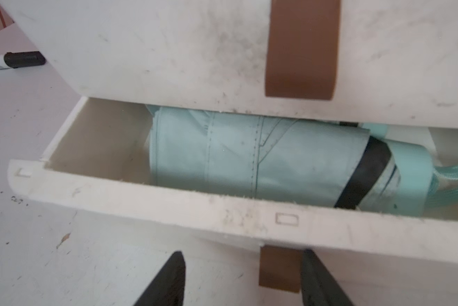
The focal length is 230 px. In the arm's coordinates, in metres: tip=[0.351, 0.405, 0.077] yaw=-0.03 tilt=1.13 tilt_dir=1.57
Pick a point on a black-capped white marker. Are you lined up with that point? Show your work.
Black-capped white marker: pixel (15, 60)
Spot straight below the gripper: (250, 283)
Gap right in the picture ≈ -0.276 m
Gap up in the picture ≈ 0.209 m
Picture right, in the arm's axes = (cos(yaw), sin(yaw)) = (cos(-0.03), sin(-0.03)) = (1.000, -0.030)
Picture up, in the arm's axes = (-sin(yaw), cos(yaw)) = (0.030, 1.000)
Move = gap right × picture right + gap up × picture up = -0.276 × (1.000, -0.030) + 0.209 × (0.030, 1.000) = (-0.270, 0.217) m
Goal = tip + move = (0.351, 0.405) + (-0.270, 0.217) = (0.081, 0.622) m
Length of the move = √((-0.270)² + 0.217²) = 0.346 m
Lined up (within 0.02 m)? 0.346 ≥ 0.02, so no
